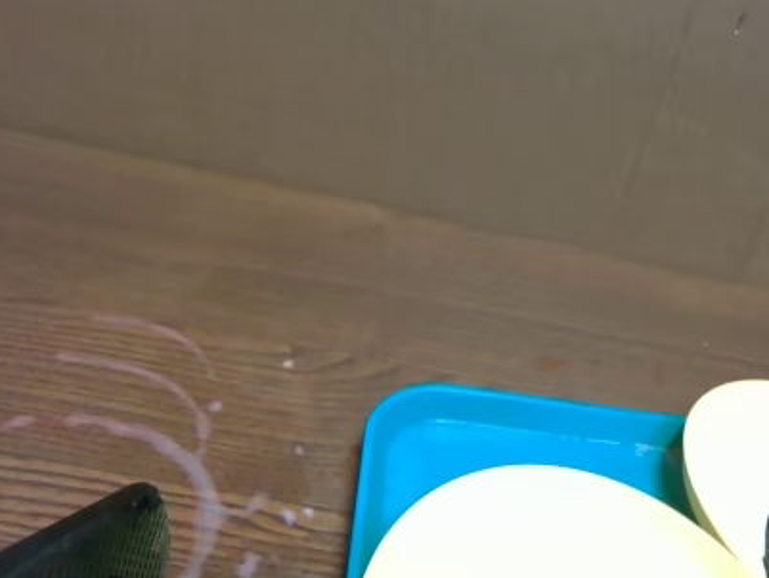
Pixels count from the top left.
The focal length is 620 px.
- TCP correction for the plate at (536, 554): 31 millimeters right, 159 millimeters down
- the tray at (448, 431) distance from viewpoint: 352 millimeters
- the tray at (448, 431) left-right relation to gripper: left
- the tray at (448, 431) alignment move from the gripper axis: 12 millimeters left, 150 millimeters down
